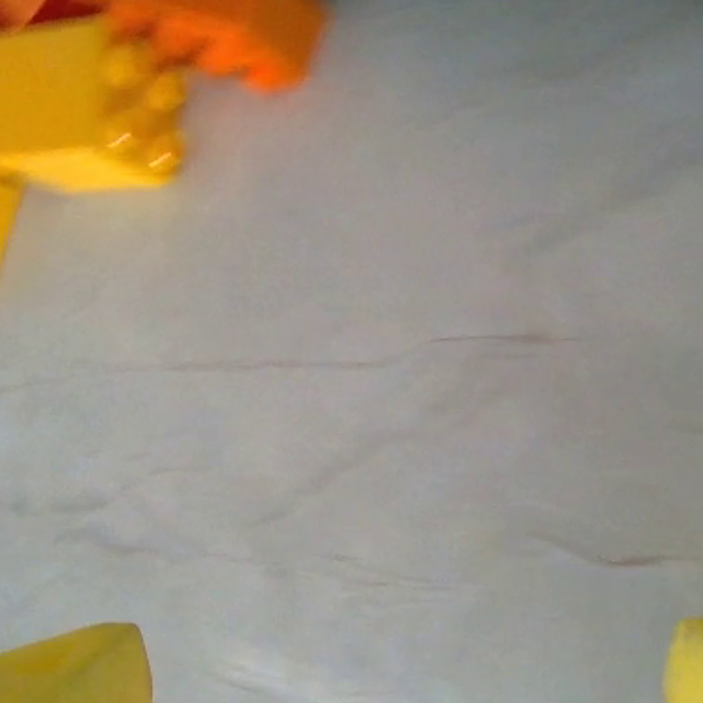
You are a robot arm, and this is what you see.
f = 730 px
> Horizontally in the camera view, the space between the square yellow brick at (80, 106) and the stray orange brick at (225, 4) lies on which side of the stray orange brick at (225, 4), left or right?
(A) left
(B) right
(A) left
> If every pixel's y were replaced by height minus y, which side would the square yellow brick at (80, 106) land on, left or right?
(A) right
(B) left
(B) left
